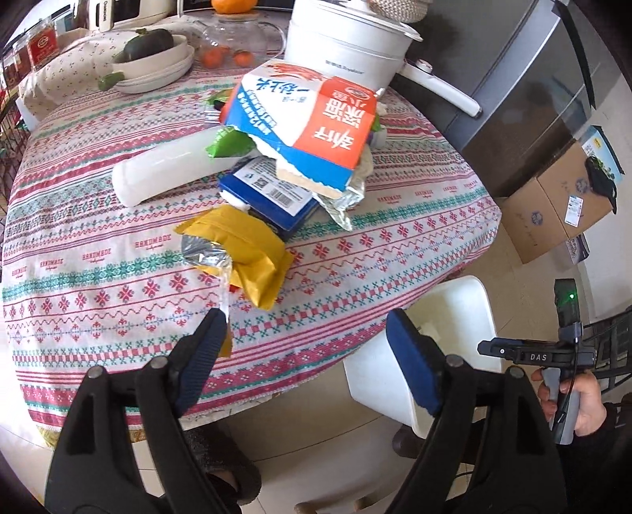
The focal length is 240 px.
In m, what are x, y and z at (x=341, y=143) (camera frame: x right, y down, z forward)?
(0.029, -0.087, 0.187)

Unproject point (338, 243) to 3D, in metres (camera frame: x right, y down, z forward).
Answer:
(0.034, -0.006, 0.255)

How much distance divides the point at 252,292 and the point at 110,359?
148 mm

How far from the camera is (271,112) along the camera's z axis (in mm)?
182

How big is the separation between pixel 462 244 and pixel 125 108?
56.6cm

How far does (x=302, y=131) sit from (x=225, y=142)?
0.217 ft

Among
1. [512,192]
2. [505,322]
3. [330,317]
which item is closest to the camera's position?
[330,317]

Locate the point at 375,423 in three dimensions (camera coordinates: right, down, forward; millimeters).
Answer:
(162, 409, 450)

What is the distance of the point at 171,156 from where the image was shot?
20.0 centimetres

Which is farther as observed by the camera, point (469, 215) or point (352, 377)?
point (352, 377)

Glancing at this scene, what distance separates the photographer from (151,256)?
0.646ft

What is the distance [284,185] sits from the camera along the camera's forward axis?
23.7 cm

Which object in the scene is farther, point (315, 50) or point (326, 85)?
point (315, 50)

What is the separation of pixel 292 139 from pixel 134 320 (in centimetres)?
20.7

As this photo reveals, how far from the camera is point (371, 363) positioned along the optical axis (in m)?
0.347

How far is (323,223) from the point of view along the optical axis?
261 mm

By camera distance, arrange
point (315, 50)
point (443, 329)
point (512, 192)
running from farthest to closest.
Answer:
point (512, 192)
point (443, 329)
point (315, 50)

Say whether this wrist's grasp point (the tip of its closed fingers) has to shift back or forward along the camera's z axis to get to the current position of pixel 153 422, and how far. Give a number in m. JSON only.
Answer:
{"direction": "back", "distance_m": 0.086}

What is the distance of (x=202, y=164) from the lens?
0.723 feet

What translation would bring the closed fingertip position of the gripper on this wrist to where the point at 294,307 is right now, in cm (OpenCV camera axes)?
(-1.0, 1.7, 8.2)

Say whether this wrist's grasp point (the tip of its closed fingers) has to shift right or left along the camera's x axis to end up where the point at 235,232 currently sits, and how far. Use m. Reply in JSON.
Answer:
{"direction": "left", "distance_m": 0.054}

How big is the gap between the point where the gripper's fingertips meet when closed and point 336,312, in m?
0.098

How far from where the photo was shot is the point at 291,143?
0.189 metres

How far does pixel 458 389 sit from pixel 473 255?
1.086 feet

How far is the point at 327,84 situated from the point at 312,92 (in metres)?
0.031

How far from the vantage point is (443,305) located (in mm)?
425

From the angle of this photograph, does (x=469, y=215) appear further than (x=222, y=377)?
Yes
